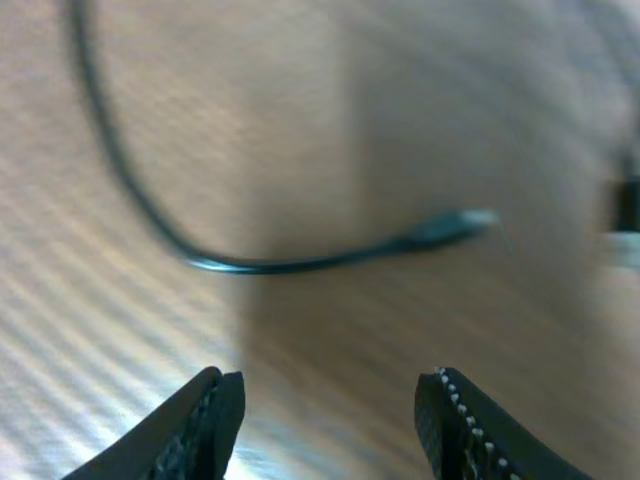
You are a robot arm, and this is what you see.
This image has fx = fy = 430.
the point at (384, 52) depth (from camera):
171 mm.
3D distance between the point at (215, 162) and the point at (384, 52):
80 mm.
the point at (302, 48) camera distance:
168 mm.
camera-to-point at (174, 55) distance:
163 mm.
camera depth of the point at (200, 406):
72 mm.
